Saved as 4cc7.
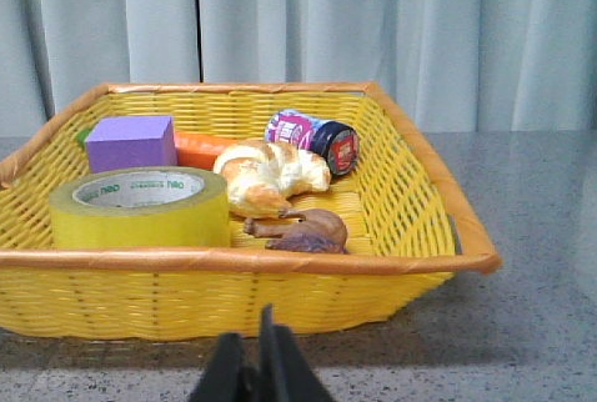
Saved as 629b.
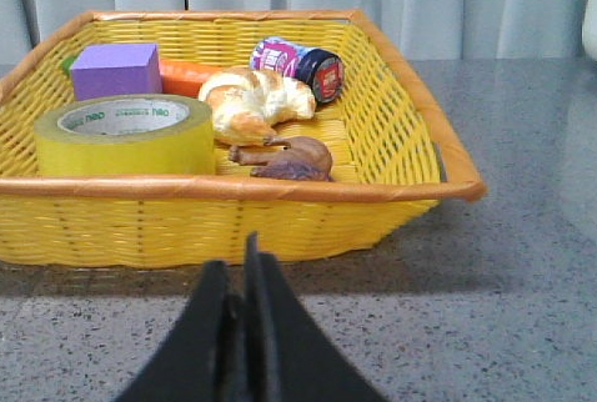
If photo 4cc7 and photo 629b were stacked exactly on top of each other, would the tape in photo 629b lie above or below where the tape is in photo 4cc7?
Above.

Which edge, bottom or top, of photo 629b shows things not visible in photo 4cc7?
Bottom.

